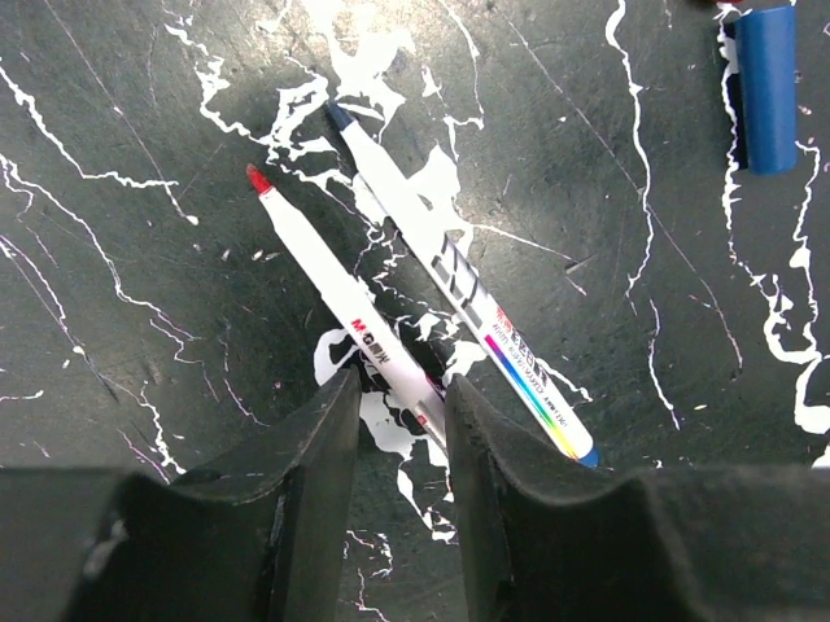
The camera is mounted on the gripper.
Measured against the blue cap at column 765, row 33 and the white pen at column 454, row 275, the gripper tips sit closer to the white pen.
